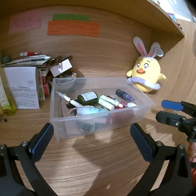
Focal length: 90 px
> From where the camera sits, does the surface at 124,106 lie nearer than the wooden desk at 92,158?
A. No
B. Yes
A
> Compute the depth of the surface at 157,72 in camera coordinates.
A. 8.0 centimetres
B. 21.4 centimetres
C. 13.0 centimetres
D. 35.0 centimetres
D
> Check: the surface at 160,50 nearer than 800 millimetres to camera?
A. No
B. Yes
B
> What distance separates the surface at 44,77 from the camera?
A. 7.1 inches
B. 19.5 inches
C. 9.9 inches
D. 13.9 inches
C
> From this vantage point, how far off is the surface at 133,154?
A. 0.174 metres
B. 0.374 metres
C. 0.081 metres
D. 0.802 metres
A
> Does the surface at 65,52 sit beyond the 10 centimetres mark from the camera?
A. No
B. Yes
B
